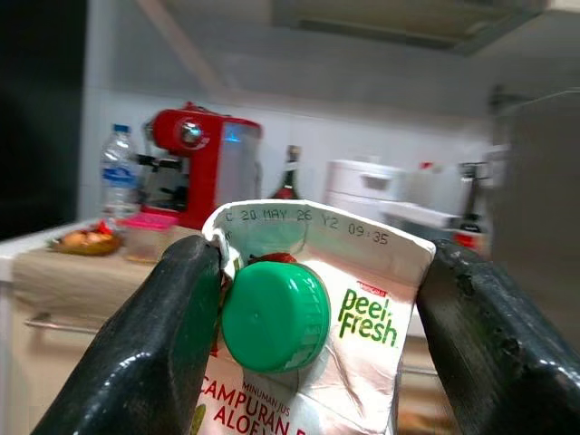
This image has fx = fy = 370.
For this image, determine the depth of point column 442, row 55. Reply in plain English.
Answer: 1036 millimeters.
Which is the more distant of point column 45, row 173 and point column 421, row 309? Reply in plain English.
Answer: It would be point column 45, row 173.
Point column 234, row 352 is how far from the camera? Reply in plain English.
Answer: About 88 millimeters.
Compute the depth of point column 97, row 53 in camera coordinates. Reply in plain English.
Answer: Somewhere near 1019 millimeters.
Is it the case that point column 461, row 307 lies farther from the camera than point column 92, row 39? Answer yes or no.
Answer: no
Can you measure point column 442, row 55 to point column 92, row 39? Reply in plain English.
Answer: 980 millimeters or so.
